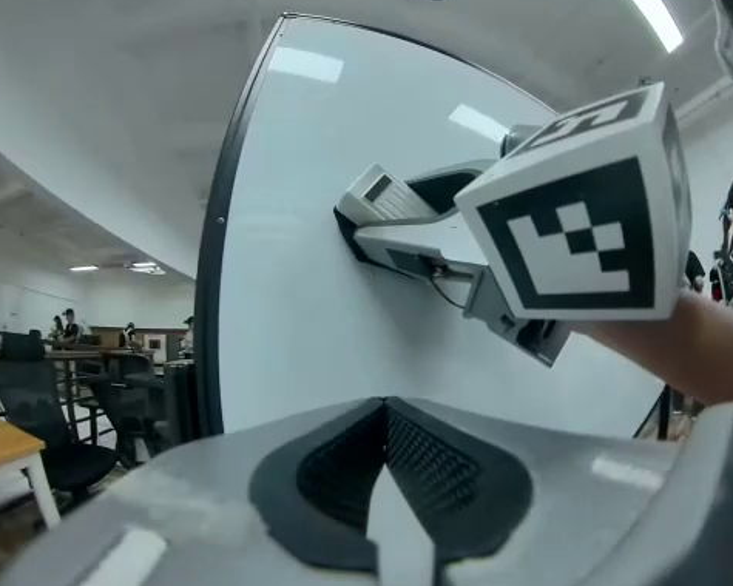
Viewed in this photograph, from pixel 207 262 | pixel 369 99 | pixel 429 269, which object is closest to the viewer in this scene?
pixel 429 269

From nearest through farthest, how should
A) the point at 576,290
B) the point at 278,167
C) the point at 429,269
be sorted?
the point at 576,290 < the point at 429,269 < the point at 278,167

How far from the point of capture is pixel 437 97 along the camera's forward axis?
279mm

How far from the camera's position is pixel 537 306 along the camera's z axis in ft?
0.258

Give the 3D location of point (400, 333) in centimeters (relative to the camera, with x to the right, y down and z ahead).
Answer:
(2.9, 3.6, 19.9)

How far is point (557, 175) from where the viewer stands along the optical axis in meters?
0.045

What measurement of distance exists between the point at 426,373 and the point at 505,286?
0.444 feet

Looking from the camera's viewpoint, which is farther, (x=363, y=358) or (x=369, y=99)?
(x=369, y=99)

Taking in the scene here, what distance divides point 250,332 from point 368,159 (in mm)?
201

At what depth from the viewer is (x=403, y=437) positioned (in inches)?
3.45

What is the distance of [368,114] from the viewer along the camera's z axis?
0.235m

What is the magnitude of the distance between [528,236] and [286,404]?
0.605ft

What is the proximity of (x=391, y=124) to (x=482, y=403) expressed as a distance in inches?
12.97

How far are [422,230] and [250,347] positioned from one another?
14.8 cm

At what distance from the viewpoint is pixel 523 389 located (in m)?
0.223

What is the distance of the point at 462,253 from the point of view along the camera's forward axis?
4.06 inches

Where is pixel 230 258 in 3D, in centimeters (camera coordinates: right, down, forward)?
(-11.0, -2.7, 17.2)

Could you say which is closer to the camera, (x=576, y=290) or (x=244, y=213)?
(x=576, y=290)

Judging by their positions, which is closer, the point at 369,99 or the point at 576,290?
the point at 576,290

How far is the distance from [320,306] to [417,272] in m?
0.085

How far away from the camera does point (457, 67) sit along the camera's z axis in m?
0.325

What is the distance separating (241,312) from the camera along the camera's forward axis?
16.8 centimetres

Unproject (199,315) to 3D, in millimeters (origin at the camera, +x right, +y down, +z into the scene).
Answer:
(-127, 19, 157)
